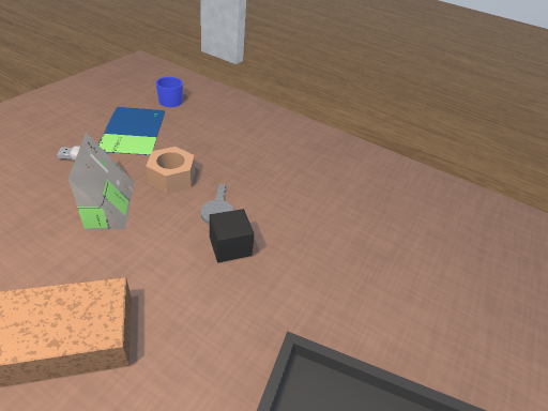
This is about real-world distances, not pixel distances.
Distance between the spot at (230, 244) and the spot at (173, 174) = 4 inches
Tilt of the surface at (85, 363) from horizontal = 90 deg
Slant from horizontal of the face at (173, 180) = 89 deg
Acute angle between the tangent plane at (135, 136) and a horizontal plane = 0 deg
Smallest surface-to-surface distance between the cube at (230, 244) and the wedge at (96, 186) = 3 inches
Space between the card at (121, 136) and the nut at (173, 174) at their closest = 1 inch
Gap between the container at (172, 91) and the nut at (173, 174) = 4 inches
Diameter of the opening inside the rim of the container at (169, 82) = 1 inch
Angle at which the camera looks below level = 43 deg
